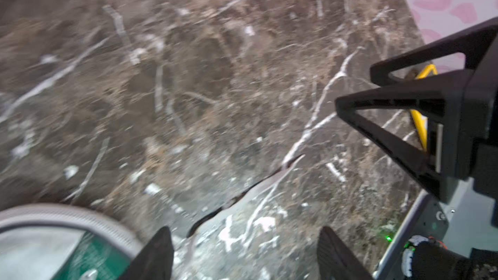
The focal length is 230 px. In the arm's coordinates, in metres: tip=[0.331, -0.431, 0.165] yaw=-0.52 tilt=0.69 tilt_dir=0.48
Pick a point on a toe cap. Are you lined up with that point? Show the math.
Toe cap: at (16, 248)
Spot straight below the gripper: (177, 175)
Offset right in the picture ≈ -0.108 m
Offset up in the picture ≈ -0.029 m
Picture right, in the arm's axes = (cos(yaw), sin(yaw)) = (cos(-0.52), sin(-0.52)) = (0.868, -0.497)
Picture up, in the arm's axes = (-sin(yaw), cos(yaw)) = (0.497, 0.868)
Move = offset right · picture right + offset up · picture up = -0.108 · (0.868, -0.497) + (-0.029) · (0.497, 0.868) = (-0.108, 0.029) m
New position = tip + move = (0.331, -0.431) + (-0.108, 0.029) = (0.223, -0.402) m
Length of the move = √((-0.108)² + 0.029²) = 0.112 m
Lined up (within 0.02 m)? 0.112 ≥ 0.02, so no
